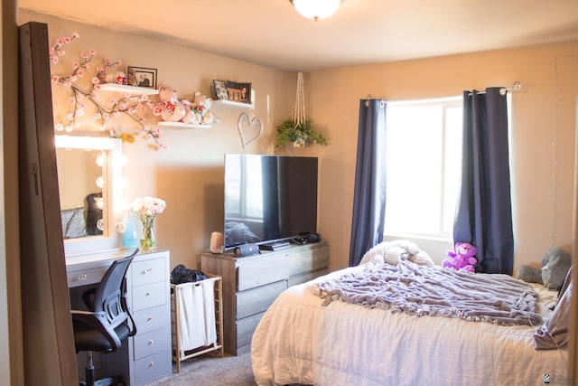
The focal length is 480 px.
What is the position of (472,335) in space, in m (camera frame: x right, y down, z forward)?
(0.97, 0.75, 2.53)

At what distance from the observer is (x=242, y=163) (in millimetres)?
4012

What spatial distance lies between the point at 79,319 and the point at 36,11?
6.29 feet

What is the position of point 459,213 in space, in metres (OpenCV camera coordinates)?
(1.45, 0.18, 4.08)

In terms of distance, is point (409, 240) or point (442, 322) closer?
point (442, 322)

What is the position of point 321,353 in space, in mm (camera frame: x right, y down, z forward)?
(202, 981, 2934)

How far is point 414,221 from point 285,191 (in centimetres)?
129

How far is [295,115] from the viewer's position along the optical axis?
5.08m

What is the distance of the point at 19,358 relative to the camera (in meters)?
1.02

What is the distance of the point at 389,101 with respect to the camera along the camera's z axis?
4.54 metres

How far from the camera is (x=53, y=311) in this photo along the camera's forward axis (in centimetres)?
100

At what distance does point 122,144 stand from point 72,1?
1030 mm

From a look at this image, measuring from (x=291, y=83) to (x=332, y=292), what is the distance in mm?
2700

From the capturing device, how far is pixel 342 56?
4293mm

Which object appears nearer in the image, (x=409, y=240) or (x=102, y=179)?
(x=102, y=179)

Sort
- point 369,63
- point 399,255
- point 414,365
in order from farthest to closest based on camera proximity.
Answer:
point 369,63 → point 399,255 → point 414,365

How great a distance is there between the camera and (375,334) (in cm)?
277

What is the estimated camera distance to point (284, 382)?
303cm

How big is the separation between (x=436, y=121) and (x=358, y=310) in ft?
7.55

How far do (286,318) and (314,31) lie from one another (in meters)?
2.03

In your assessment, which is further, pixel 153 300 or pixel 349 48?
pixel 349 48

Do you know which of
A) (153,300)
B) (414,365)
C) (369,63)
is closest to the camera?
(414,365)

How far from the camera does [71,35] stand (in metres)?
3.19
